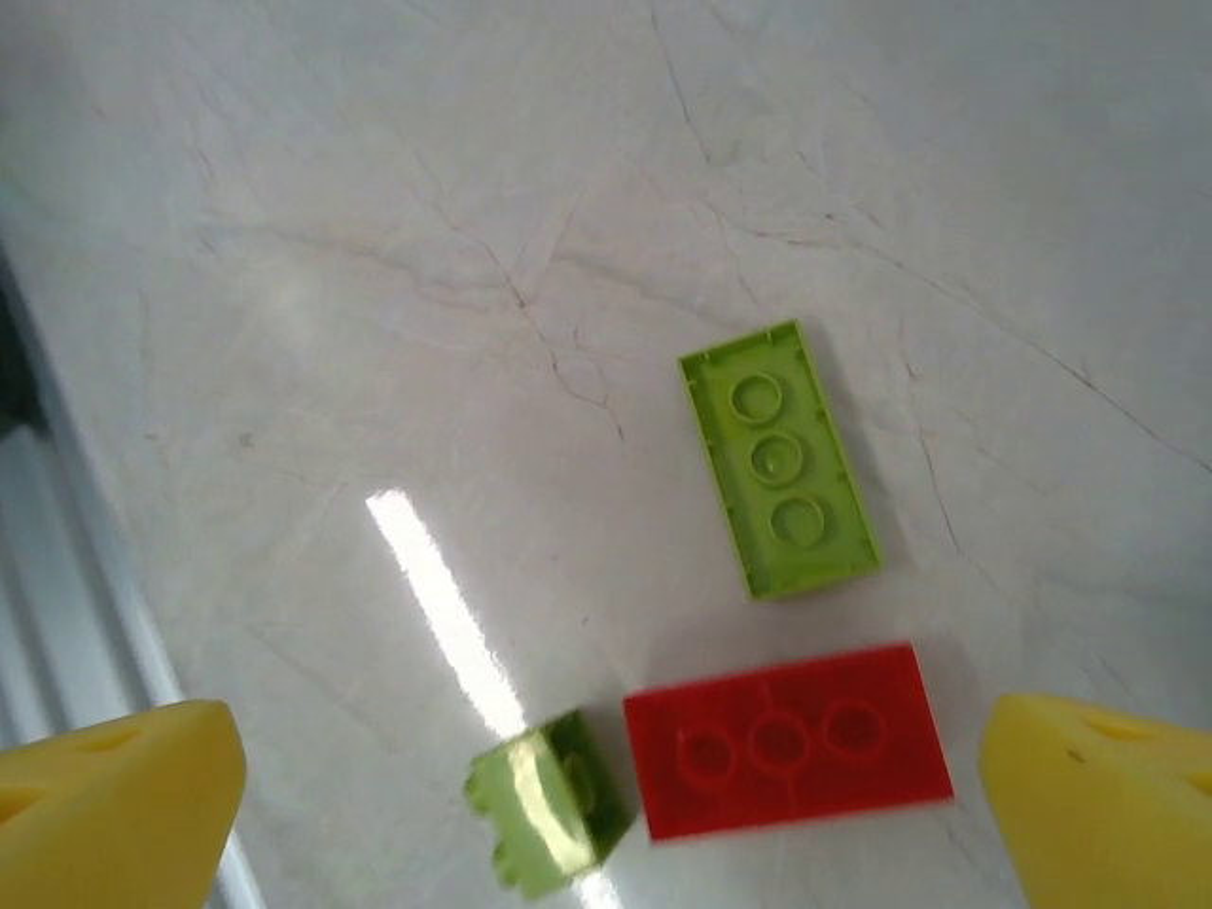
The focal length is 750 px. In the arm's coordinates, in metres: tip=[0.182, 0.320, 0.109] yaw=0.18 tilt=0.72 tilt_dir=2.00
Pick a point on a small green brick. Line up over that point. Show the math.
Small green brick: at (550, 796)
Where the gripper would land: (680, 691)
Offset right in the picture ≈ -0.028 m
Offset up in the picture ≈ -0.021 m
Picture right, in the arm's axes = (cos(yaw), sin(yaw)) = (cos(0.18), sin(0.18)) = (0.984, 0.179)
Picture up, in the arm's axes = (-sin(yaw), cos(yaw)) = (-0.179, 0.984)
Move = offset right · picture right + offset up · picture up = -0.028 · (0.984, 0.179) + (-0.021) · (-0.179, 0.984) = (-0.024, -0.026) m
New position = tip + move = (0.182, 0.320) + (-0.024, -0.026) = (0.158, 0.294) m
Length of the move = √((-0.024)² + (-0.026)²) = 0.035 m
Already lined up (within 0.02 m)? 0.035 ≥ 0.02, so no
